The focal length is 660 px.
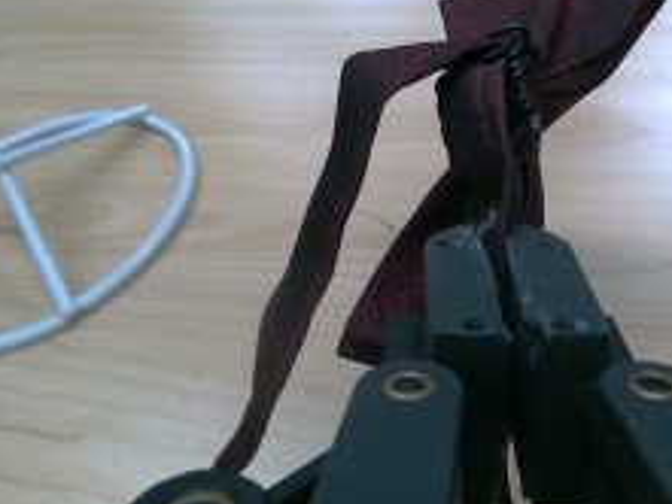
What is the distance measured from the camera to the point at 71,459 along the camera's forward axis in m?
0.216

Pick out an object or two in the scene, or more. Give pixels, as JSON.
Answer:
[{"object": "bow tie", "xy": [527, 53]}, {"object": "strap", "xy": [305, 262]}]

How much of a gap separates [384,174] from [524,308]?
0.187 meters

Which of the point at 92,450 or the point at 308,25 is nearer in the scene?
the point at 92,450

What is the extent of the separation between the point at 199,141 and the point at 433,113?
10.7cm

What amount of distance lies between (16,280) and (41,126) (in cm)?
10.0

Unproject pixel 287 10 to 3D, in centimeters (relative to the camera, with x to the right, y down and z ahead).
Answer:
(-2.6, -13.5, 37.6)

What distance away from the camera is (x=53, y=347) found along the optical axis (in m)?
0.249

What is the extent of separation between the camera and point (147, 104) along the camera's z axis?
34.2cm

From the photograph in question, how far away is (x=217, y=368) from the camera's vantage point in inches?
8.79

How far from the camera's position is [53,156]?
333mm

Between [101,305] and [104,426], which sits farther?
[101,305]

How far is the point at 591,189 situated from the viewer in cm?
23.1

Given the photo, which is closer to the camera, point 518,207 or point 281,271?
point 518,207

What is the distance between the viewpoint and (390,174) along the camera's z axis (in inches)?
10.39

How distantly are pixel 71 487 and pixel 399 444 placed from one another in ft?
0.578

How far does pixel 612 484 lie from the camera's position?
0.069 m

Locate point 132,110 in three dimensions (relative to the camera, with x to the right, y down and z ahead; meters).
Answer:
(-0.092, -0.066, 0.323)
